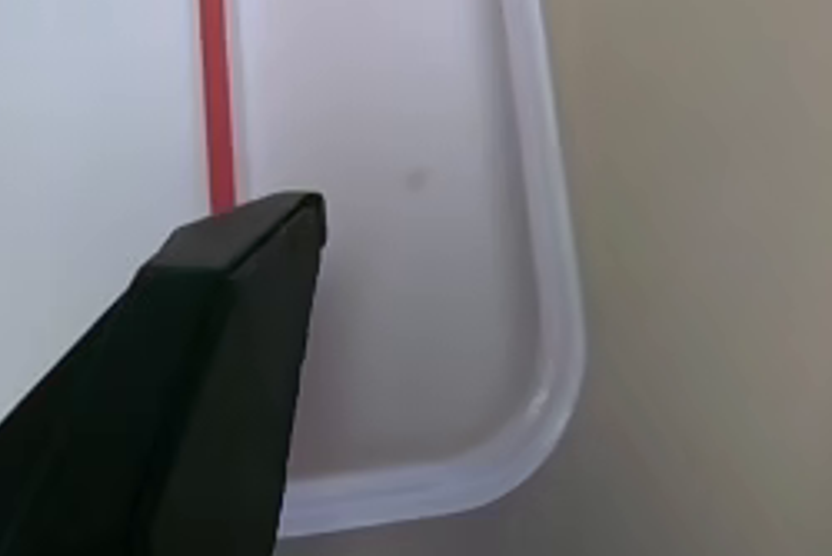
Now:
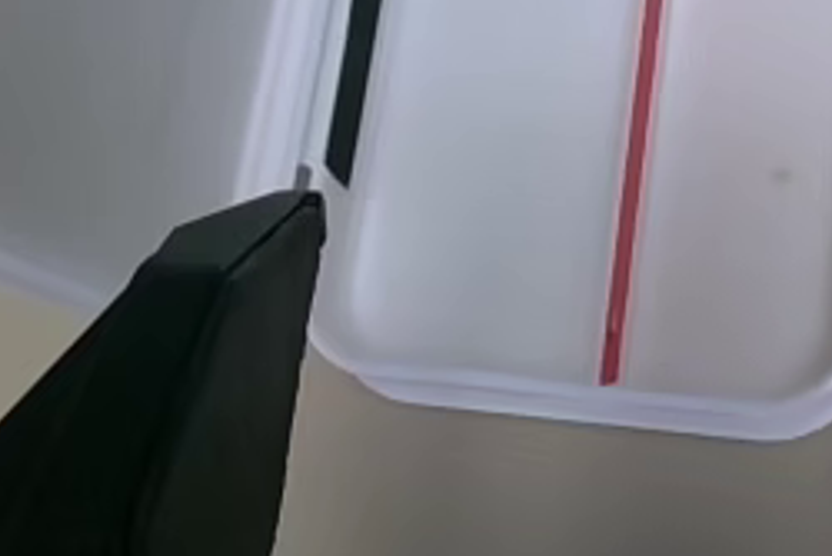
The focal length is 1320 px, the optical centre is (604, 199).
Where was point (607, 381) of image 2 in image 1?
out of view
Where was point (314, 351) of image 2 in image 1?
out of view
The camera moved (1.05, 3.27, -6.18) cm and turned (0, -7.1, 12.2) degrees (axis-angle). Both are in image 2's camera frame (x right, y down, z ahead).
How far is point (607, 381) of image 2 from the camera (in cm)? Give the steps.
In image 1: out of view, so can't triangulate
Depth by eye ≈ 19.6 cm
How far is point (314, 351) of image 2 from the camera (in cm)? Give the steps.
In image 1: out of view, so can't triangulate
Depth by eye ≈ 21.0 cm
